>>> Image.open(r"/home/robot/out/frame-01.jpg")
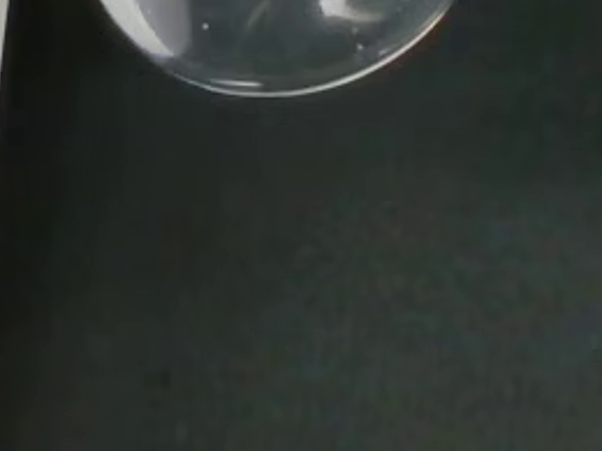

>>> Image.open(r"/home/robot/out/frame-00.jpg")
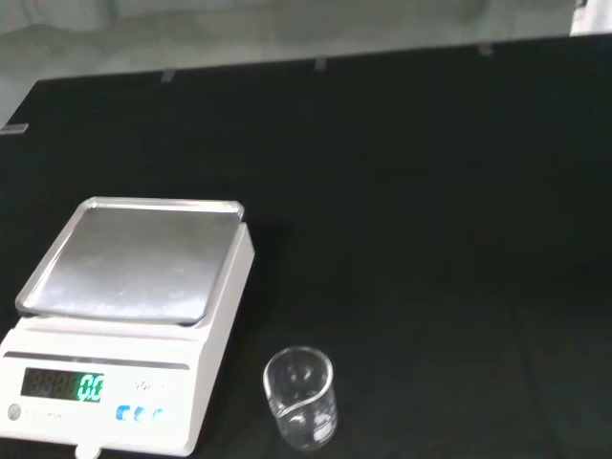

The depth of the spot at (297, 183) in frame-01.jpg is twenty-nine centimetres.
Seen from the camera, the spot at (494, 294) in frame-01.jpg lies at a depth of twenty-seven centimetres.
